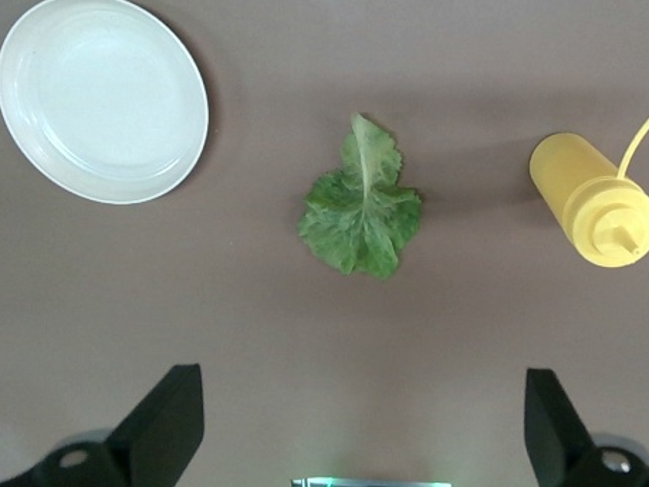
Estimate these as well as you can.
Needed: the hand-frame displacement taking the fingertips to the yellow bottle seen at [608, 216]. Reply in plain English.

15.2 centimetres right, 1.2 centimetres up and 21.4 centimetres forward in the gripper frame.

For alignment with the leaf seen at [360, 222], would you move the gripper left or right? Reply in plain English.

Confirmed: left.

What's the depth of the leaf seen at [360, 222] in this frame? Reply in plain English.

54.9 centimetres from the camera.

